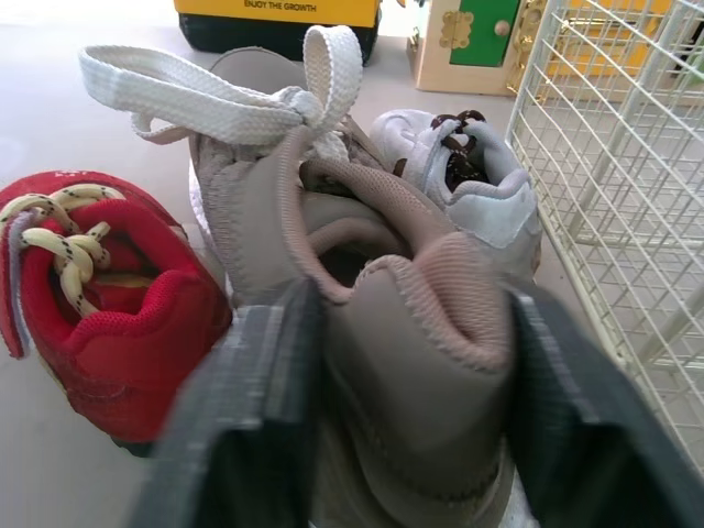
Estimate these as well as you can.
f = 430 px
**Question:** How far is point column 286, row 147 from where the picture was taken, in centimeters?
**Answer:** Looks like 11 cm.

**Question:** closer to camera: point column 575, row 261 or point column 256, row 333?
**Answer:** Looks like point column 256, row 333.

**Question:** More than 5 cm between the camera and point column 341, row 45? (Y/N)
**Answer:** Y

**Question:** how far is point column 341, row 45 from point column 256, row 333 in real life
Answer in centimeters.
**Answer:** My estimate is 9 cm.

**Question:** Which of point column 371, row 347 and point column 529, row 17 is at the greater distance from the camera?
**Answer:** Point column 529, row 17 is more distant.

